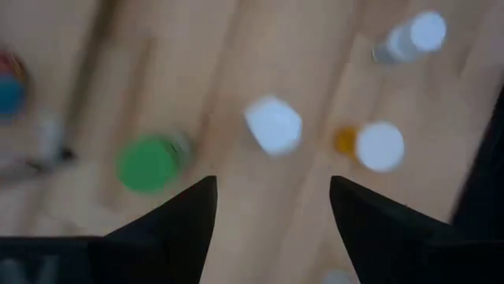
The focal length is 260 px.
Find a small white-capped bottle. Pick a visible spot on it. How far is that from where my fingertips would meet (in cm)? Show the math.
Where the fingertips would meet: pixel (277, 189), depth ≈ 11.0 cm
Small white-capped bottle: pixel (273, 125), depth ≈ 21.6 cm
Forward = object depth − fingertip depth = 21.6 − 11.0 = 10.6 cm
Right of the fingertips ≈ 0.7 cm
Down from the fingertips ≈ -3.5 cm
Distance = √(forward² + right² + down²) = √(10.6² + 0.7² + (-3.5)²) = 11.2 cm
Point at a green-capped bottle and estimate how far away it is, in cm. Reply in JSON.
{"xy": [147, 163], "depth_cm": 20.0}
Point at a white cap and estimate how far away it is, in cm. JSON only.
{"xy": [378, 146], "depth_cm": 24.5}
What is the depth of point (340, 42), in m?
0.296
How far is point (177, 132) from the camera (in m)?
0.291
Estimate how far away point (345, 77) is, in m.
0.302
